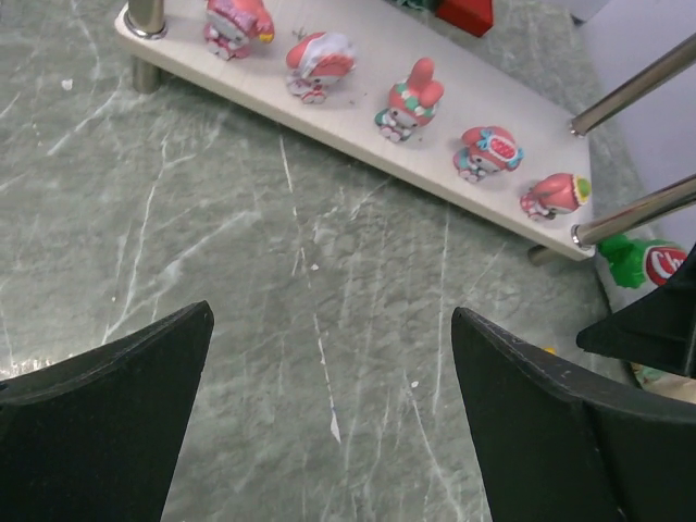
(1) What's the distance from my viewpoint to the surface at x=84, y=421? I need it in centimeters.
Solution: Depth: 7.9 cm.
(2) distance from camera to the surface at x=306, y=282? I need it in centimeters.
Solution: About 38.5 cm from the camera.
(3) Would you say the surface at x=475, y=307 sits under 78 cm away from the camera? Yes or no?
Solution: yes
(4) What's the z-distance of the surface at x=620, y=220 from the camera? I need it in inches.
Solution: Somewhere near 16.4 in.
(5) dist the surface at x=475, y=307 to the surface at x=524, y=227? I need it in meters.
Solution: That's roughly 0.097 m.
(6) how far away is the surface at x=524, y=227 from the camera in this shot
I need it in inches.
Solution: The surface at x=524, y=227 sits about 17.0 in away.
